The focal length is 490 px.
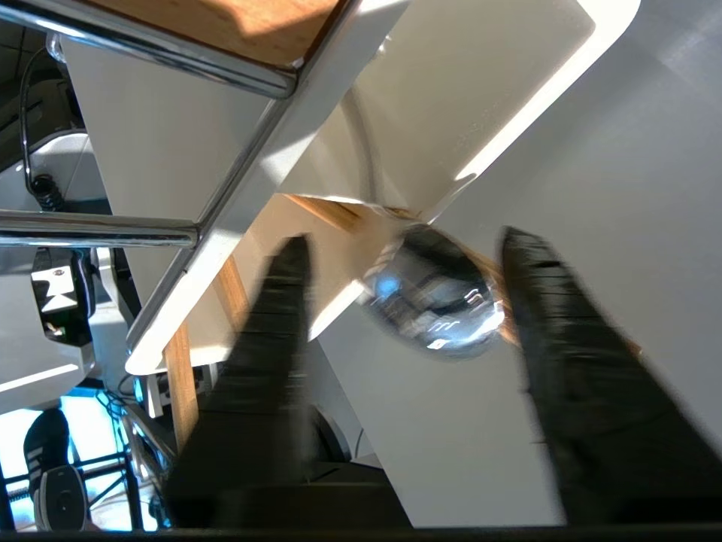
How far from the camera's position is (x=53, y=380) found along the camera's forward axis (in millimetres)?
790

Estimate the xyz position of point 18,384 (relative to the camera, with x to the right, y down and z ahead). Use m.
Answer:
(-0.531, 0.175, 0.749)

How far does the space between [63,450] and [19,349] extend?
1060 millimetres

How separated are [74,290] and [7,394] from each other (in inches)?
8.85

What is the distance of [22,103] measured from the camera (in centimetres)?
45.8

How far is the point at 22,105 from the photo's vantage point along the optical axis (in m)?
0.458

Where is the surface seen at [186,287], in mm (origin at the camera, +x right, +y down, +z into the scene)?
(-47, 5, 133)

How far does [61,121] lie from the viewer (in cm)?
45.4

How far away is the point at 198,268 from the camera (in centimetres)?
12.9

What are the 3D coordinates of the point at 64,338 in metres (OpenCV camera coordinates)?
(-0.445, 0.101, 0.727)

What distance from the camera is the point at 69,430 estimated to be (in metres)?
1.540

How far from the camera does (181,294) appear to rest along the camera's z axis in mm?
135

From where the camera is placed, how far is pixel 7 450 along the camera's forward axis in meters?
1.449

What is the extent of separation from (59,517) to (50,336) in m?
0.425

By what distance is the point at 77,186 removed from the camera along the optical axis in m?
0.505

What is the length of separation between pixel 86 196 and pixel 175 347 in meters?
0.452
